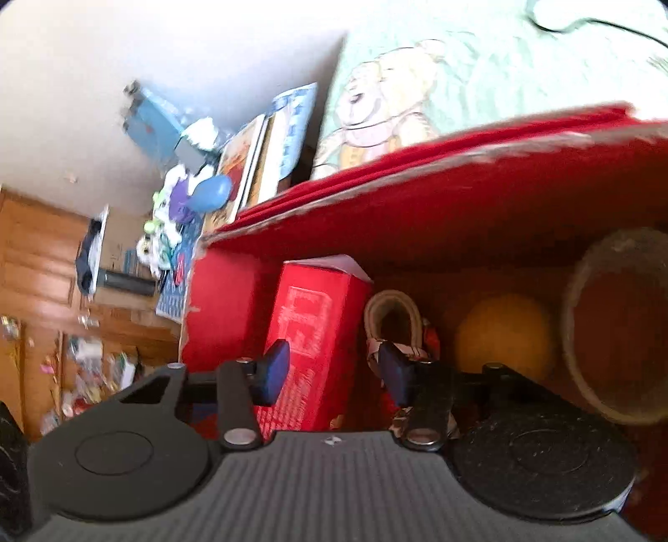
Query: Distance of point (532, 101) from the lens?
Result: About 18.8 cm
Query: Depth to point (178, 297), please.
Result: About 66.0 cm
Query: Where along the depth axis is point (476, 150), counting from the camera?
Result: About 8.1 cm
